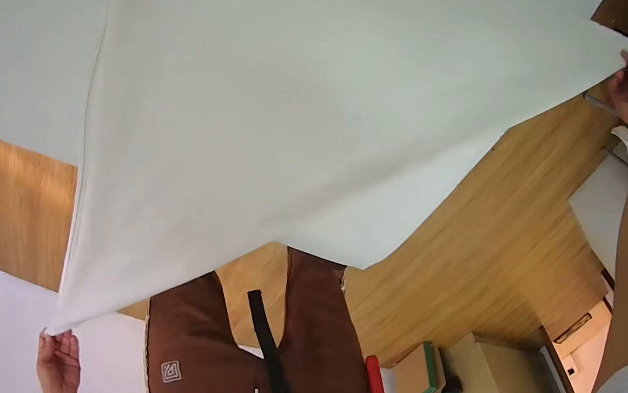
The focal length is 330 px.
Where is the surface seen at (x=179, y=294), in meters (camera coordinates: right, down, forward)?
(-0.216, 0.153, 0.482)

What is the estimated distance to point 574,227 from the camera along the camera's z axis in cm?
153.4

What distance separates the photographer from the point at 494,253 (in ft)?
4.766

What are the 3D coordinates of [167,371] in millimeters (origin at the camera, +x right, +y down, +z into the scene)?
(-211, 247, 394)

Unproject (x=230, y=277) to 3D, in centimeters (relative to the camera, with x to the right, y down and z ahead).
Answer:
(-30.6, 29.1, 115.9)

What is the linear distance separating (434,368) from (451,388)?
23.5cm

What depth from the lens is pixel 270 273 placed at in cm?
124.8

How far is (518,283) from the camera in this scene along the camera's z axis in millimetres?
1683

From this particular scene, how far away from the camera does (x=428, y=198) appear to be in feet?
1.465

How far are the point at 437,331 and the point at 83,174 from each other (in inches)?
76.47

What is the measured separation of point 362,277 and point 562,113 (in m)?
1.073

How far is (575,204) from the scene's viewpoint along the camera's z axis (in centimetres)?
139.1

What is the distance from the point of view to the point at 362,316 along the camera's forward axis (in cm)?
152.1

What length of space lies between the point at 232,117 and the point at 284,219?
0.146 m

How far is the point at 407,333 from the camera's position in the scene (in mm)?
1716

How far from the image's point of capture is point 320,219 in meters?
0.412

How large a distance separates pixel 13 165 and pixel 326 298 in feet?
3.460

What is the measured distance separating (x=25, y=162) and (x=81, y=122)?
80.8 cm
